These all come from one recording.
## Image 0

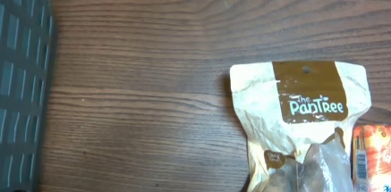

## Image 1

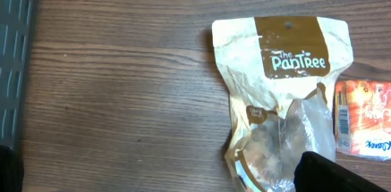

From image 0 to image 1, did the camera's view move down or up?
down
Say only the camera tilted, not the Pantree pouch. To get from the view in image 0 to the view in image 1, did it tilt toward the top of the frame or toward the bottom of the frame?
toward the bottom of the frame
